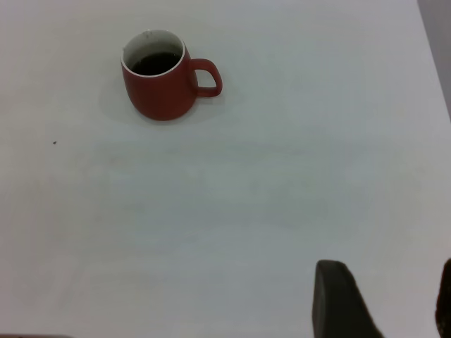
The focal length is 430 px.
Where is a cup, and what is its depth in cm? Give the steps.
Location: (165, 95)
Edge pixels: (144, 32), (188, 110)
Size in pixels = sqrt((188 - 144)^2 + (110 - 32)^2) = 90 px
True size ≈ 10.4 cm
Depth = focal length * true size / size in pixels = 430 * 10.4 / 90 = 49.7 cm
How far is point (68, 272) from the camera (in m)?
0.433
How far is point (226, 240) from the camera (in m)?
0.446
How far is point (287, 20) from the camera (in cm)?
60.0
